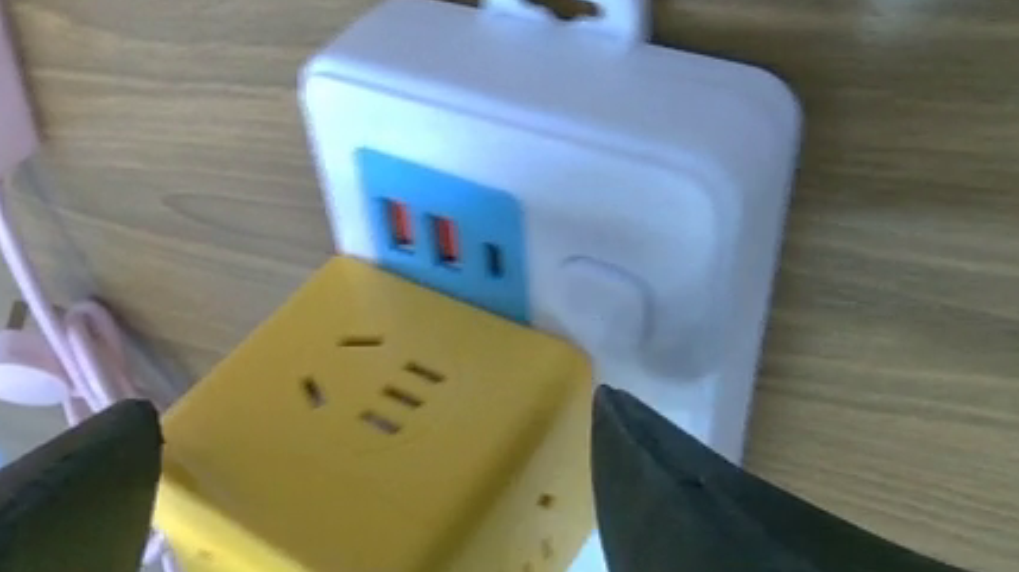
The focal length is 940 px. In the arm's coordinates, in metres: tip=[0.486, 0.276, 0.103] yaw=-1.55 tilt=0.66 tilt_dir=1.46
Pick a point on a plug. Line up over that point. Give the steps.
Plug: pixel (374, 492)
Spot straight below the gripper: (372, 410)
Error right in the image ≈ 0.009 m
Error up in the image ≈ 0.000 m
Image right, in the arm's axes = (cos(yaw), sin(yaw)) = (cos(-1.55), sin(-1.55)) = (0.021, -1.000)
Image up, in the arm's axes = (-sin(yaw), cos(yaw)) = (1.000, 0.021)
Move = error right × image right + error up × image up = 0.009 × (0.021, -1.000) + 0.000 × (1.000, 0.021) = (0.000, -0.009) m
New position = tip + move = (0.486, 0.276) + (0.000, -0.009) = (0.486, 0.267) m
Distance to move = √(0.000² + (-0.009)²) = 0.009 m
Lined up already (within 0.02 m)? 0.009 < 0.02, so yes
